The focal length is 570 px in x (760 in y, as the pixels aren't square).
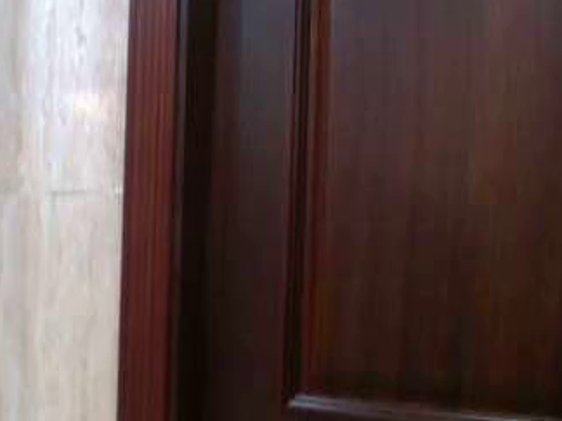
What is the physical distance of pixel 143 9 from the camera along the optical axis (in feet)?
2.341

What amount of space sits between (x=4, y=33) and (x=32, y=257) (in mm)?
246

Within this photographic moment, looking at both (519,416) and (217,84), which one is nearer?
(519,416)

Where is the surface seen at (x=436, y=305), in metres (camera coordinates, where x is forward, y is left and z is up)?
(0.735, -0.188, -0.090)

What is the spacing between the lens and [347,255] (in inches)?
29.92

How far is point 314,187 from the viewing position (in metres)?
0.776

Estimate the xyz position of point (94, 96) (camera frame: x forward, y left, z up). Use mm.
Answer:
(745, 250, 115)

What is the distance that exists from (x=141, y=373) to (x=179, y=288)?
0.092 metres

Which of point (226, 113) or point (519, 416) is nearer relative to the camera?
point (519, 416)

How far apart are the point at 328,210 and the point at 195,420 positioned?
274 mm

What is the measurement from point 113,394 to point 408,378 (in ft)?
1.229

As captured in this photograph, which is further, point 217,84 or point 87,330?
point 217,84

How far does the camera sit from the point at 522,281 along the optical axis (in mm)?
720

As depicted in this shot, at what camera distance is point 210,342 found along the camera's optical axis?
0.779m

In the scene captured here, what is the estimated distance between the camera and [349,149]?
0.772 meters

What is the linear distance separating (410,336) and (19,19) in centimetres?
62.0

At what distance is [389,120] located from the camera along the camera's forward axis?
0.767 metres

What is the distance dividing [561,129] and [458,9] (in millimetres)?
161

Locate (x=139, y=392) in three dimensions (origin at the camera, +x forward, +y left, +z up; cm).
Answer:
(66.8, 17.4, -16.7)

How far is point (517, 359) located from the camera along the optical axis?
2.337 feet

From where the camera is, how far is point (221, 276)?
0.785 m
